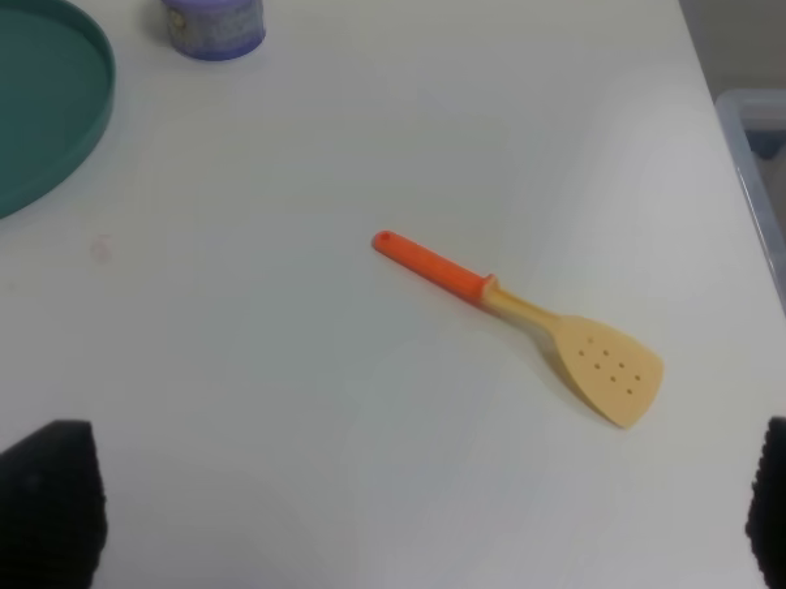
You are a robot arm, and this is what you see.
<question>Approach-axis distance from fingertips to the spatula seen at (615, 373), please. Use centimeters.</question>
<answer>25.8</answer>
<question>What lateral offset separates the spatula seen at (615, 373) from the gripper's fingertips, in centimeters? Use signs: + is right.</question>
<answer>10.0</answer>
